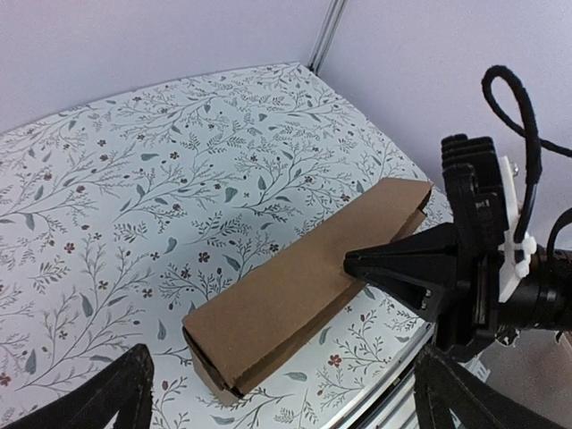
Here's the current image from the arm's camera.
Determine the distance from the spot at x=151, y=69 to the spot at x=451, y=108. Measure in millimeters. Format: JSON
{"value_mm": 686}
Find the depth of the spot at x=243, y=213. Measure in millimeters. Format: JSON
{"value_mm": 471}
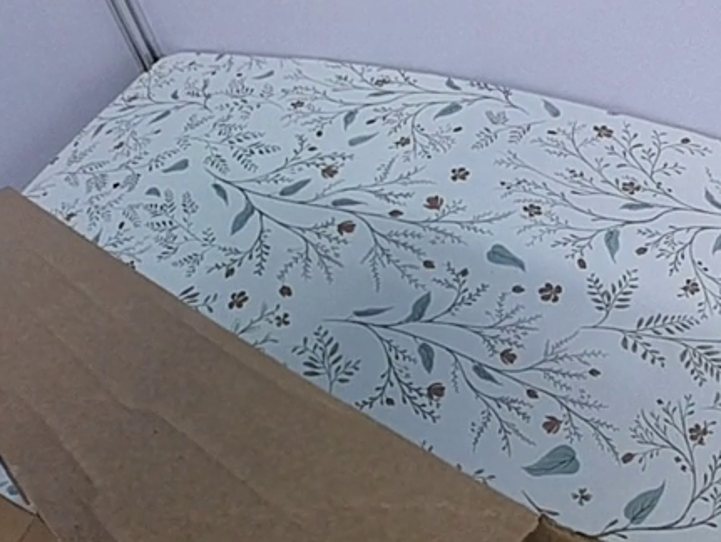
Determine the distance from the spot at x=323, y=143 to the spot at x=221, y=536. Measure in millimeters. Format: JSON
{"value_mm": 489}
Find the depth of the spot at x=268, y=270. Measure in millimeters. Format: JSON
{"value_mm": 455}
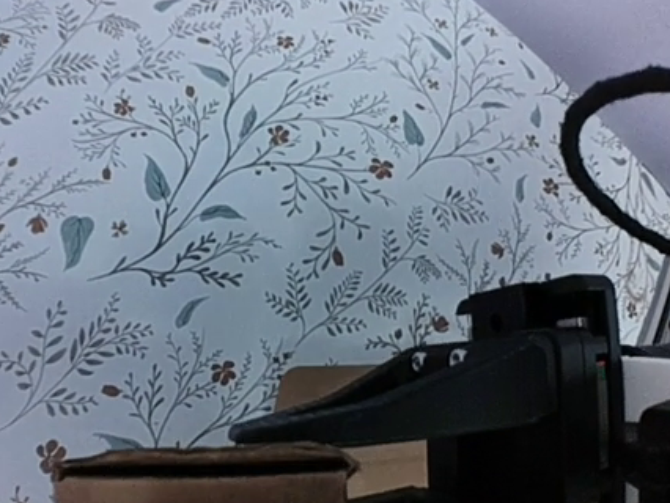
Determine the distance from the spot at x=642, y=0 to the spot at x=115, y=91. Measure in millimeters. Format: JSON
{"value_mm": 499}
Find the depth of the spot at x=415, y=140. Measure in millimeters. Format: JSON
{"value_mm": 398}
